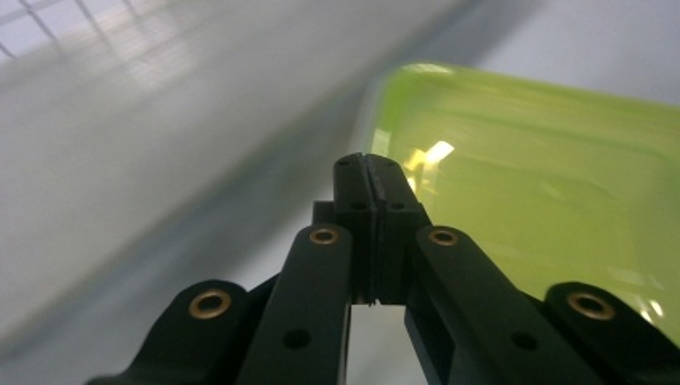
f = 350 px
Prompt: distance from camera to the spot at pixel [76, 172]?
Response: 0.172 m

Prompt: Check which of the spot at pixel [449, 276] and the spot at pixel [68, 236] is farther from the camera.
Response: the spot at pixel [68, 236]

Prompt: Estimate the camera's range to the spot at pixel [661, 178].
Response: 0.194 m

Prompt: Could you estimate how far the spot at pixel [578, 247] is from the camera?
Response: 0.175 m

